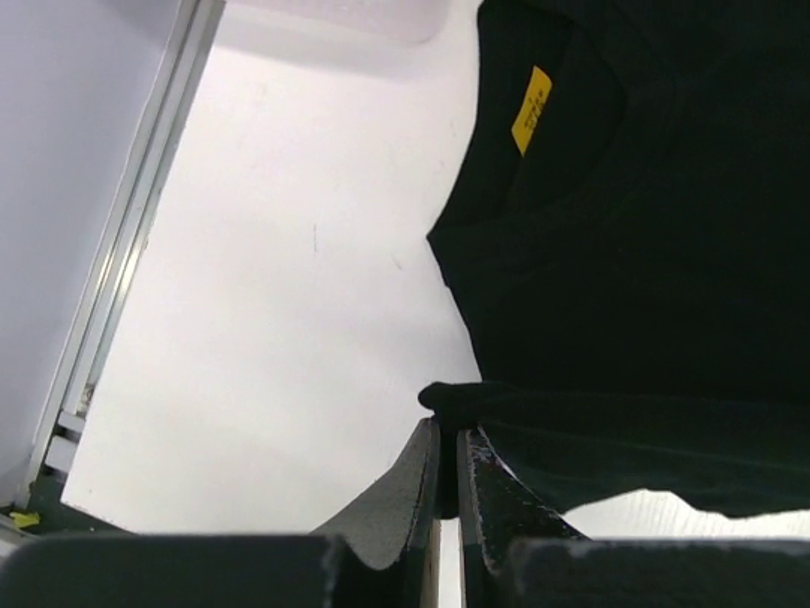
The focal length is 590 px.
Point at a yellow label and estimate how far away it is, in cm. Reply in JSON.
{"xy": [538, 92], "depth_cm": 33.5}
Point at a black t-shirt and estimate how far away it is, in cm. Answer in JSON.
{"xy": [684, 220], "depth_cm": 32.6}
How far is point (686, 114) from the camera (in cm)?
32.9
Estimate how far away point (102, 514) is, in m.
0.380
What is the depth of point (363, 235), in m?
0.361
